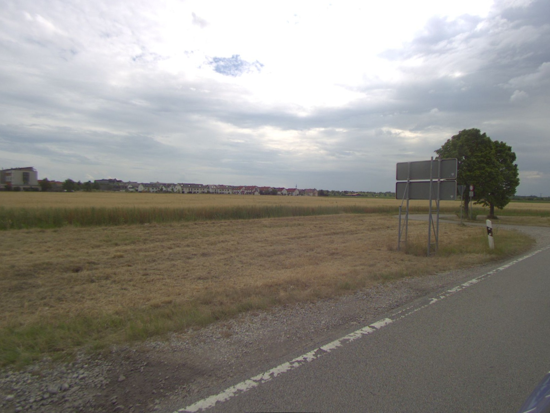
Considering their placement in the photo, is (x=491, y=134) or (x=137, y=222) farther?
(x=491, y=134)

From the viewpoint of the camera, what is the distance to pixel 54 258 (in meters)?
8.54

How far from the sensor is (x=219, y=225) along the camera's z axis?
58.8ft

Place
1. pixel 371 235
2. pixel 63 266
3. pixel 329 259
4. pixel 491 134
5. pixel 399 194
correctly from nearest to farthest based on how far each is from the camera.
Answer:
pixel 63 266, pixel 329 259, pixel 399 194, pixel 371 235, pixel 491 134

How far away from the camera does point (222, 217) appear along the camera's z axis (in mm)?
22200

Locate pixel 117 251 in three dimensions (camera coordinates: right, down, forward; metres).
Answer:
(-4.42, 1.22, 9.74)

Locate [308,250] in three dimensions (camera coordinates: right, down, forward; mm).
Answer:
(1113, 1381, 11164)

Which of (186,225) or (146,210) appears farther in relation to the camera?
(146,210)

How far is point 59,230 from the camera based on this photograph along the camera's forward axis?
553 inches

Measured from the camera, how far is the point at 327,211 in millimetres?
31578

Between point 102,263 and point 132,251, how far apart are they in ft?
6.18

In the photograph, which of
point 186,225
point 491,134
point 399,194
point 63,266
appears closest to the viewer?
point 63,266

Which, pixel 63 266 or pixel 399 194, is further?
pixel 399 194

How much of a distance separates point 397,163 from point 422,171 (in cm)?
93

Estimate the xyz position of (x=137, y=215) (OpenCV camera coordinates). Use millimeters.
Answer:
(-7425, 455, 18703)

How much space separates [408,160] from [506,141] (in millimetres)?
31383

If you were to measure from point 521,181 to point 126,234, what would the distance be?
37367 millimetres

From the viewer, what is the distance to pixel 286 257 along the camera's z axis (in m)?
9.46

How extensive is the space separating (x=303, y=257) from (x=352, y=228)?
8.68m

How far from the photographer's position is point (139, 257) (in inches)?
347

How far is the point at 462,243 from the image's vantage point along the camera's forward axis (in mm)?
12162

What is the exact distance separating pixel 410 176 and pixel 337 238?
3932 mm

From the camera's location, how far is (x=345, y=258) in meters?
9.34
